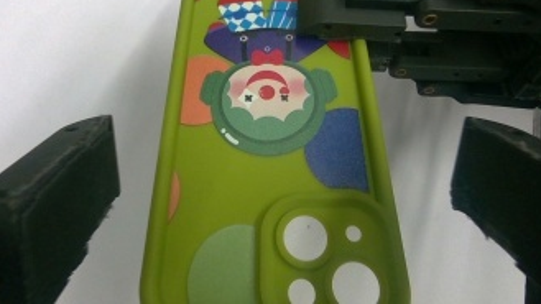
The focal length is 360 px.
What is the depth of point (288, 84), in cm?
13.3
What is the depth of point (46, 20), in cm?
22.8
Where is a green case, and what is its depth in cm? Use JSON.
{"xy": [273, 224], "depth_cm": 11.0}
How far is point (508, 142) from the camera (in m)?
0.07
